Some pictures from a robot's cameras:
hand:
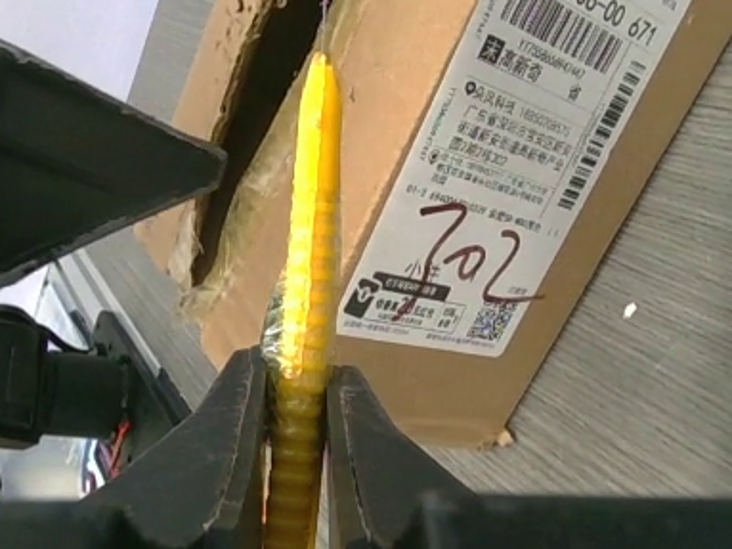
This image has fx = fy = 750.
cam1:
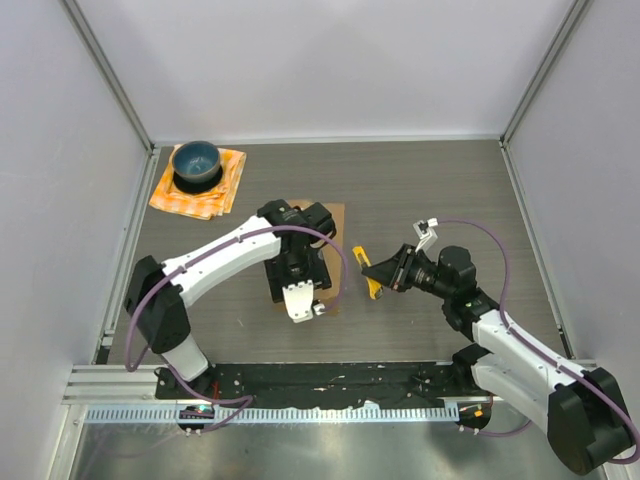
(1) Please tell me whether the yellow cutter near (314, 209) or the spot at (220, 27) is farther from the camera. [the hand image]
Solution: the spot at (220, 27)
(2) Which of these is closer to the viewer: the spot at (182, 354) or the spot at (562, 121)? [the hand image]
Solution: the spot at (562, 121)
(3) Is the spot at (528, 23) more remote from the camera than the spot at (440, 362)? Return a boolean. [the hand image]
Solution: false
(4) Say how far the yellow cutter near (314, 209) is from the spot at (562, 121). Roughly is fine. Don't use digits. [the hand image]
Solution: one hundred twenty millimetres
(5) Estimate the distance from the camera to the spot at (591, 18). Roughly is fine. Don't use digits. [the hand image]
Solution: two hundred thirteen millimetres
